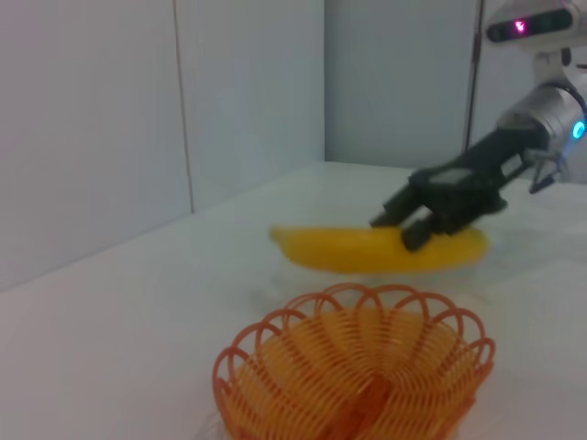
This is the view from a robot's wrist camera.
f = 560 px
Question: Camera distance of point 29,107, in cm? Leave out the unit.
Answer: 49.8

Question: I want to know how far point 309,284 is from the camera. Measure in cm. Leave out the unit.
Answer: 50.0

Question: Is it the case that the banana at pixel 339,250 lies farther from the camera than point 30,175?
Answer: No.

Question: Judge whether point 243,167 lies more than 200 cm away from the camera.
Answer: No.

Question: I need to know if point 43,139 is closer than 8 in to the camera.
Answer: No.

